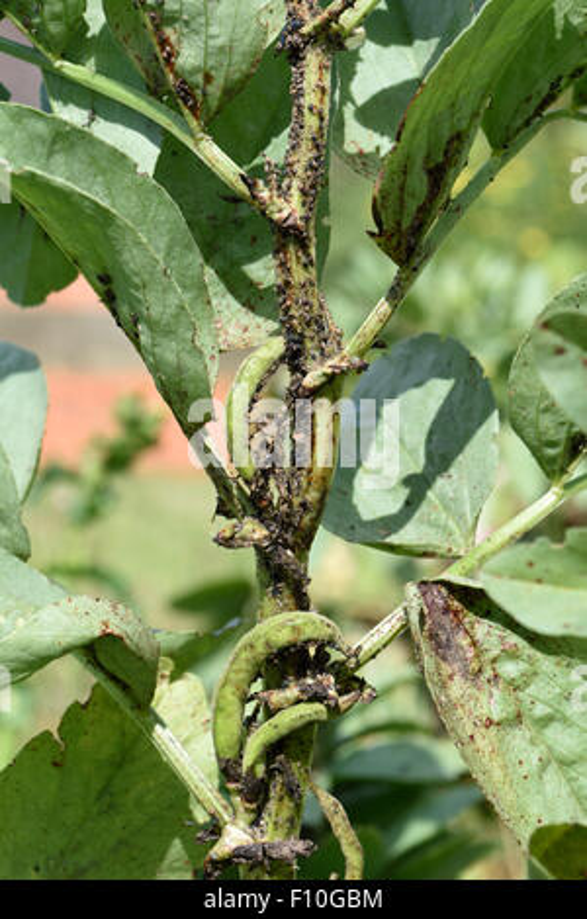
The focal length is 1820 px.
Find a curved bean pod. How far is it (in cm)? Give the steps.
Location: (253, 665)
Endpoints: (214, 742), (306, 612)
Span in pixels = √((306 - 214)² + (742 - 612)²) = 159 px
True span ≈ 4.5 cm
Depth = focal length × true span / span in pixels = 1820 × 4.5 / 159 = 51.5 cm
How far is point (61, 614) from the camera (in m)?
0.501
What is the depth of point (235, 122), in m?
0.560
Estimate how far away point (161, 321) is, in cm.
50.5
